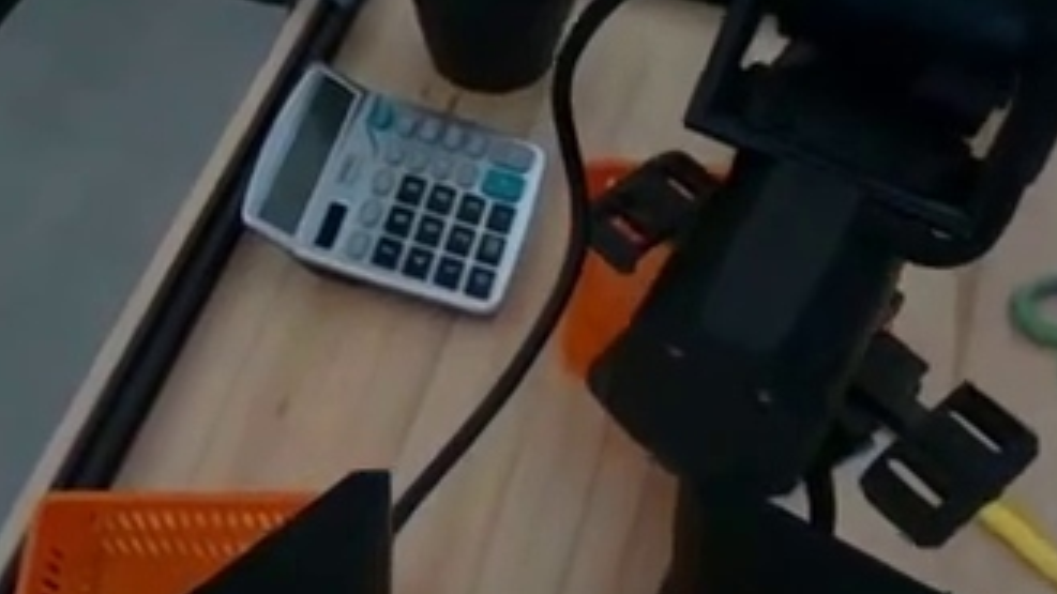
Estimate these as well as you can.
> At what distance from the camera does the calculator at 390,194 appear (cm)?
57.0 cm
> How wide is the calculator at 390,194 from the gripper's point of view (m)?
0.147 m
